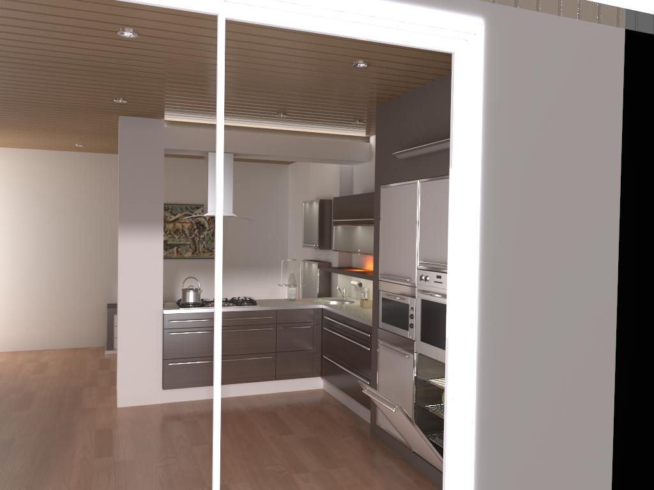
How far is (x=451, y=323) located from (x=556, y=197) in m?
0.79

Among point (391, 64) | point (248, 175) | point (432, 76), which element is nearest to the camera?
point (391, 64)

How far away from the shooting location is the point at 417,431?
3389 millimetres

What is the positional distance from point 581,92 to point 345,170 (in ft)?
13.0

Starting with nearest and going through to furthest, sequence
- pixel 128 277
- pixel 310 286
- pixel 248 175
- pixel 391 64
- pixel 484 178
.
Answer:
pixel 484 178, pixel 391 64, pixel 128 277, pixel 310 286, pixel 248 175

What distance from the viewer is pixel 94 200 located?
785cm

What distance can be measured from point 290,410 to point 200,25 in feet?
11.8

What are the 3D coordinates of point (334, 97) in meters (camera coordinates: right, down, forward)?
(0.06, -1.13, 4.34)

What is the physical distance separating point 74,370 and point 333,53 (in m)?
5.16

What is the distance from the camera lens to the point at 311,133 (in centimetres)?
590

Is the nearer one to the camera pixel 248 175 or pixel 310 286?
pixel 310 286

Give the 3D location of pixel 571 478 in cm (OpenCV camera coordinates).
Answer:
(119, 114, 276)

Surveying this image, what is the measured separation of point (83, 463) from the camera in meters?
4.01

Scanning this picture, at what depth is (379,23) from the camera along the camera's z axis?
2.36 metres

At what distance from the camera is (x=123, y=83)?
4022 mm

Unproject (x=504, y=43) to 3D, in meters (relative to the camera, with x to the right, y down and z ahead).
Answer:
(0.80, -0.91, 2.55)

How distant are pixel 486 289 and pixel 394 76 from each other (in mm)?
1797

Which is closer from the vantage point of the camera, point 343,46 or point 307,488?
point 343,46

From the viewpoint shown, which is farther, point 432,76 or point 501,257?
point 432,76

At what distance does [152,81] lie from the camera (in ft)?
13.0

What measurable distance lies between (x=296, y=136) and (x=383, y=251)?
1.93 m

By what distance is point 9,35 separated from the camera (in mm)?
3050

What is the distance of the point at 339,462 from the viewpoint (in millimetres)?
4098
